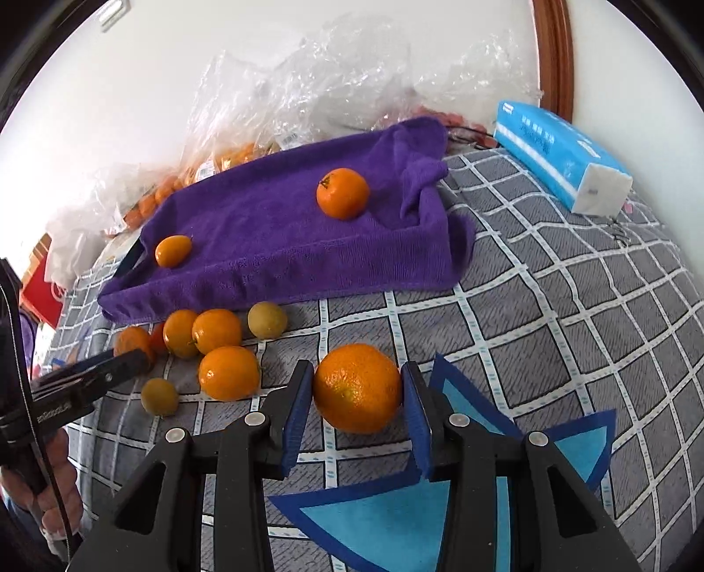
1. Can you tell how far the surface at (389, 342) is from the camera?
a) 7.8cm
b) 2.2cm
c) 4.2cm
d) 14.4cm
d) 14.4cm
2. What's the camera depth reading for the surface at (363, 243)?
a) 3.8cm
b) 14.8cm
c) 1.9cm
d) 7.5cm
b) 14.8cm
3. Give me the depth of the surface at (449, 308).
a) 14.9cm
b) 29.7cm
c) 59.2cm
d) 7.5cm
a) 14.9cm
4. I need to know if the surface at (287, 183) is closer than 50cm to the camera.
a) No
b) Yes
b) Yes
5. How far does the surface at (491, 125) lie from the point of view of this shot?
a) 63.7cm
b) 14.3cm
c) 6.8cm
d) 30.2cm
d) 30.2cm
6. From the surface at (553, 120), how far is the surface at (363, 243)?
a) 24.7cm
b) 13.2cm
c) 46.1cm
a) 24.7cm
